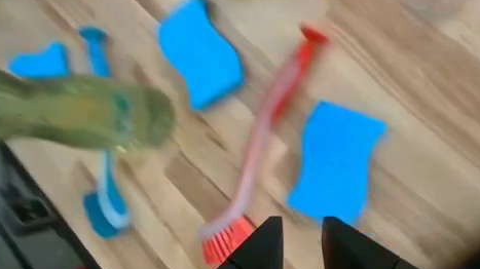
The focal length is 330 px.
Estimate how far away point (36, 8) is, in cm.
46.5
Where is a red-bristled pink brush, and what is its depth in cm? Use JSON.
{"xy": [225, 232], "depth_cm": 34.7}
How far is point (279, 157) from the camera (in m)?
0.344
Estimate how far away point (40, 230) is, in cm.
47.4
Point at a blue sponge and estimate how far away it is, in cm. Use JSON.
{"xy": [342, 135], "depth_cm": 31.1}
